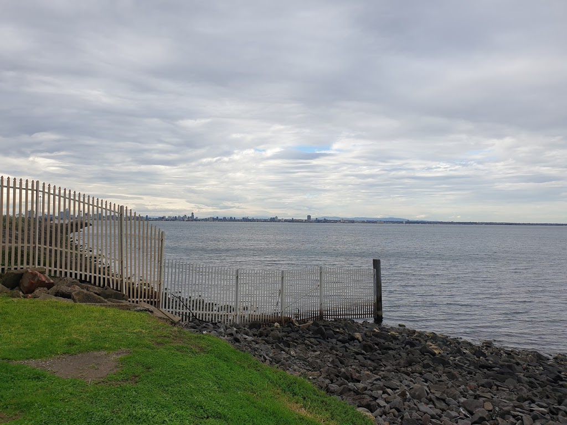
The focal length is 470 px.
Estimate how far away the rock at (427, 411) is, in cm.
919.5
